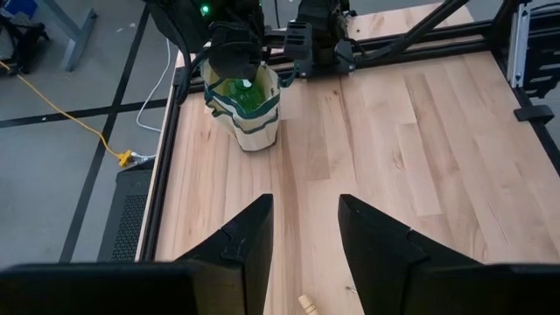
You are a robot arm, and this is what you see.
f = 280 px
The distance between the lens and the surface at <539, 203> is 18.1 in.
Along the camera's viewing axis, the surface at <56, 33> is 99.4 in out.
The actual distance between the surface at <56, 33> and the surface at <545, 62> is close to 132.5 in.
Measured from the camera, the surface at <383, 42> is 26.0 in away.
Between the surface at <389, 266> and the surface at <178, 185>, the greater distance from the camera belongs to the surface at <178, 185>.
Comparing the surface at <248, 33> with the surface at <545, 62>, the object at greater depth is the surface at <545, 62>.
